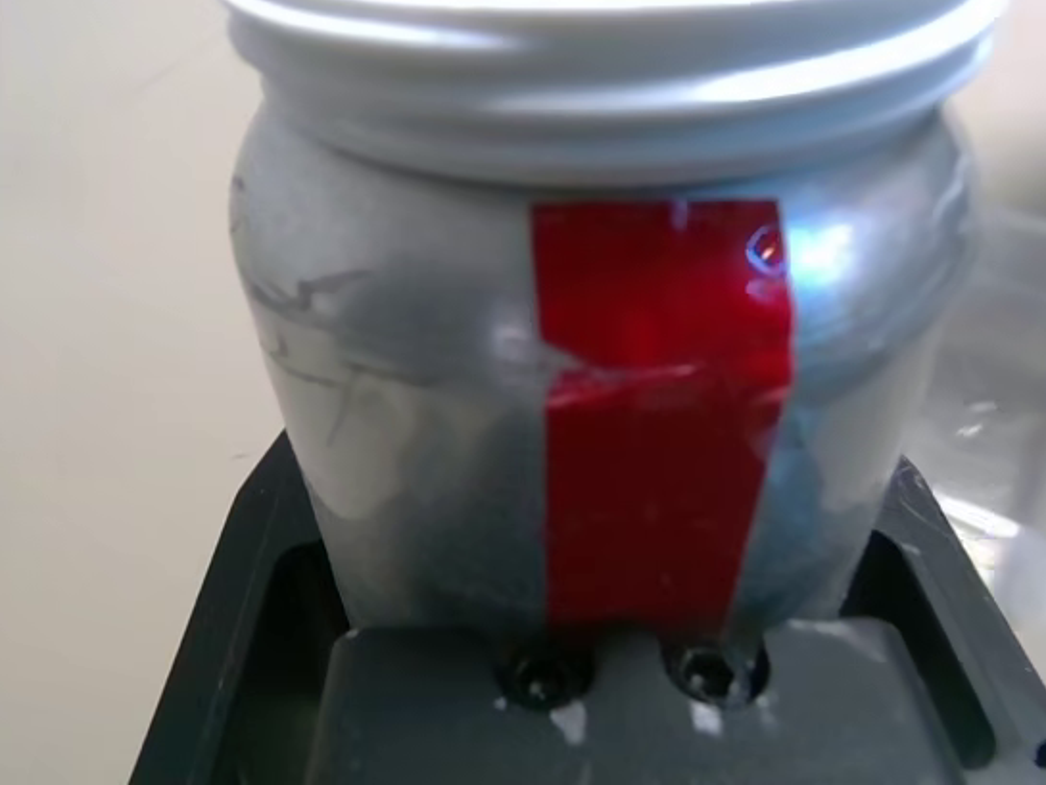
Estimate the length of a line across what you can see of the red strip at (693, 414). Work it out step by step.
True size ≈ 1.7 cm
Edge pixels: (547, 420), (779, 412)
Size in pixels = √((779 - 547)² + (420 - 412)²) = 232 px
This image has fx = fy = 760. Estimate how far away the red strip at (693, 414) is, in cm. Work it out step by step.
Distance = focal length × true size / size in pixels = 760 × 1.7 / 232 = 5.6 cm
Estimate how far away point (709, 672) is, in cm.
6.3
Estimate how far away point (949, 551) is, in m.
0.075
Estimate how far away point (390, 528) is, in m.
0.066
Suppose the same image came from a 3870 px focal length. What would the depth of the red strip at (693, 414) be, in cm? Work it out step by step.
Distance = focal length × true size / size in pixels = 3870 × 1.7 / 232 = 28.4 cm
